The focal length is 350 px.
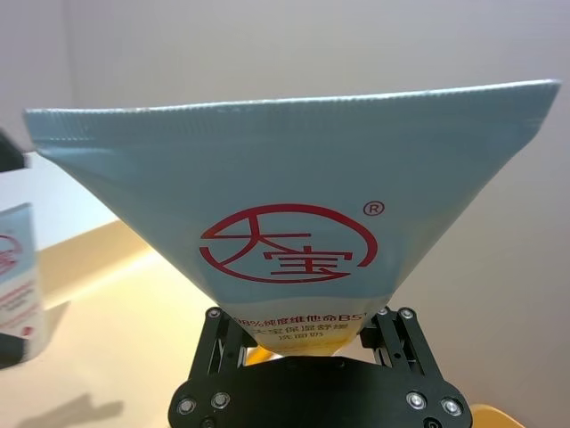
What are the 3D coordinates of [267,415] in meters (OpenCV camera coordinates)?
(-0.006, 0.061, 0.105)

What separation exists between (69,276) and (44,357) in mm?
97

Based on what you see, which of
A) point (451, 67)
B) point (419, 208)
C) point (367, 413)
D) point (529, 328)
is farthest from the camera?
point (529, 328)

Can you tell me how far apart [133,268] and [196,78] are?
0.273 m

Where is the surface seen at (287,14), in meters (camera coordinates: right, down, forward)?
(0.001, -0.180, 0.313)

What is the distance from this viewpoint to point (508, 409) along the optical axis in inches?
12.11

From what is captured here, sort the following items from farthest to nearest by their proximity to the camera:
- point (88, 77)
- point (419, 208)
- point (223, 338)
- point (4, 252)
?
point (88, 77)
point (4, 252)
point (223, 338)
point (419, 208)

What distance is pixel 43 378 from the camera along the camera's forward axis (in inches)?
13.99

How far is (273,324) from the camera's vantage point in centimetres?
11.3

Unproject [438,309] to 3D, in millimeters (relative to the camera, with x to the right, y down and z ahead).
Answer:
(139, 88, 318)

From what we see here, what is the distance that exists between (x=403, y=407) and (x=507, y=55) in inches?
8.86

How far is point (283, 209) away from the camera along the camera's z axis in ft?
0.210

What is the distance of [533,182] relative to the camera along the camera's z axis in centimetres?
23.7

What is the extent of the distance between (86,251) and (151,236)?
430 mm

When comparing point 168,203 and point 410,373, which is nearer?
point 168,203

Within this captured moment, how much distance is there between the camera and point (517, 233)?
10.01 inches

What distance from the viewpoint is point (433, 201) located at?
6.1 cm

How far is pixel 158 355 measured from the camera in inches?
15.83

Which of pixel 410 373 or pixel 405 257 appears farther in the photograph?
pixel 410 373

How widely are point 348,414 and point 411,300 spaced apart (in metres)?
0.251

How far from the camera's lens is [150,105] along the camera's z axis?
0.506 m

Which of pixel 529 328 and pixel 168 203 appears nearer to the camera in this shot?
pixel 168 203

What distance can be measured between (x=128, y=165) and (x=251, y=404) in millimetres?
86
